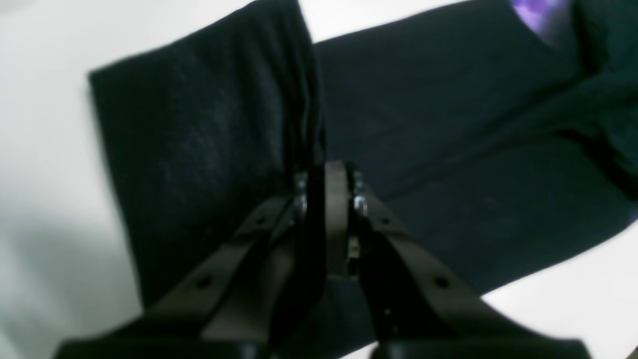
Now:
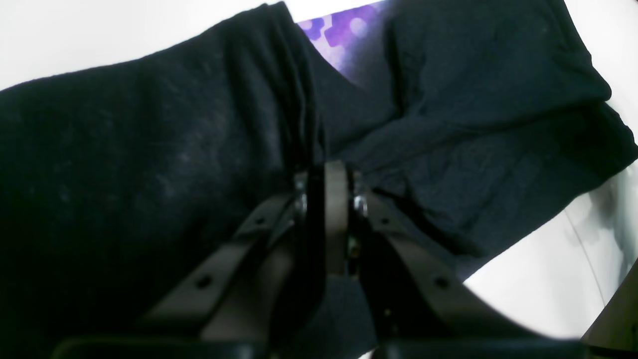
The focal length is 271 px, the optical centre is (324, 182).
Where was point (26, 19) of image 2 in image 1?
out of view
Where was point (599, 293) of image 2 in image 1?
out of view
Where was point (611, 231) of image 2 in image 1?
out of view
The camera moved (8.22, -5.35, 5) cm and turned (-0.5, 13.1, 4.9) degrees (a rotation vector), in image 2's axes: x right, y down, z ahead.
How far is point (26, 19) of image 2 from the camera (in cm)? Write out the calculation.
Match in image 1: out of view, so can't triangulate
Depth ≈ 13.1 cm
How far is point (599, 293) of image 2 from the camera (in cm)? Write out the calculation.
Match in image 1: out of view, so can't triangulate
Depth ≈ 20.3 cm
